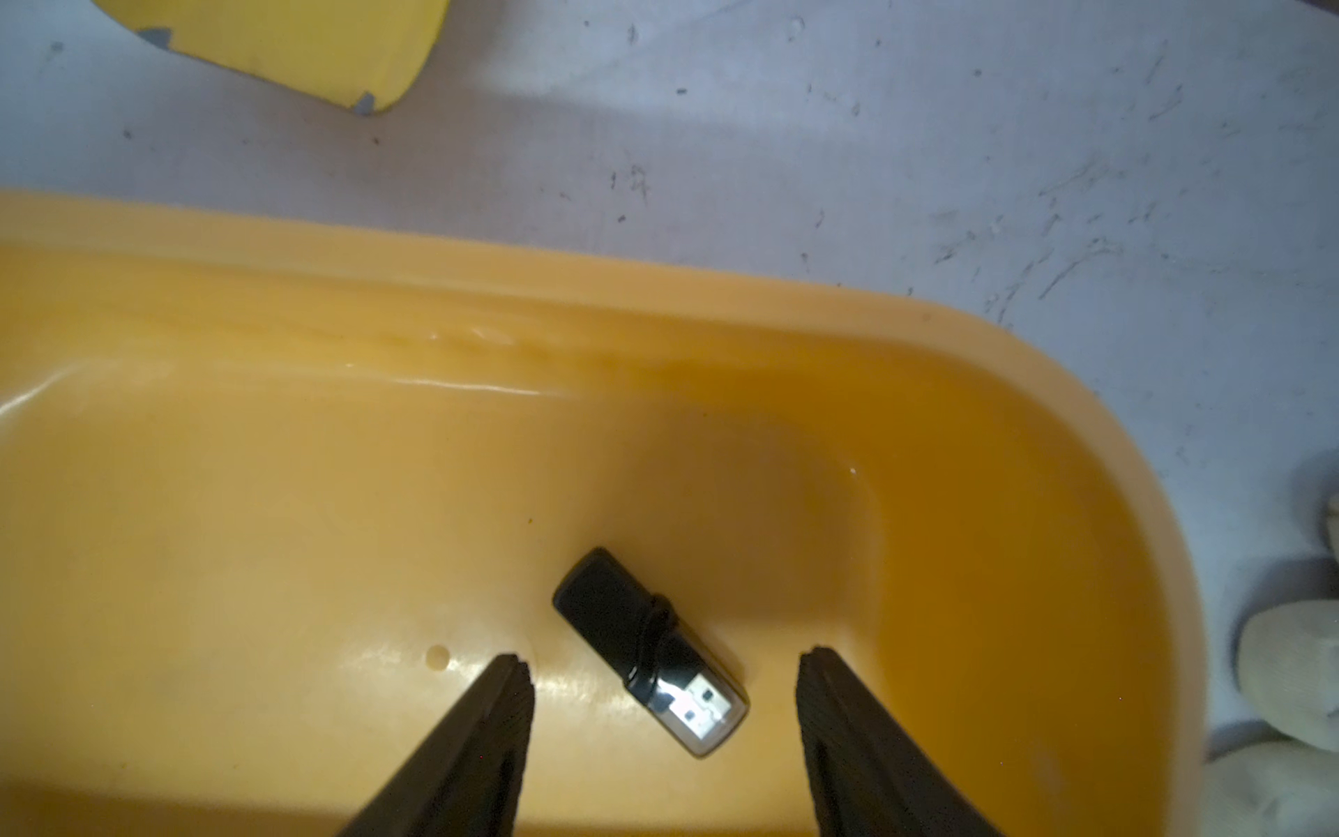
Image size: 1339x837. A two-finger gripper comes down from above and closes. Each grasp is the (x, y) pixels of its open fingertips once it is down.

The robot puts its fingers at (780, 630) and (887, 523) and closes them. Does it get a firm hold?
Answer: No

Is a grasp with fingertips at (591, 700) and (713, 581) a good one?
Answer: Yes

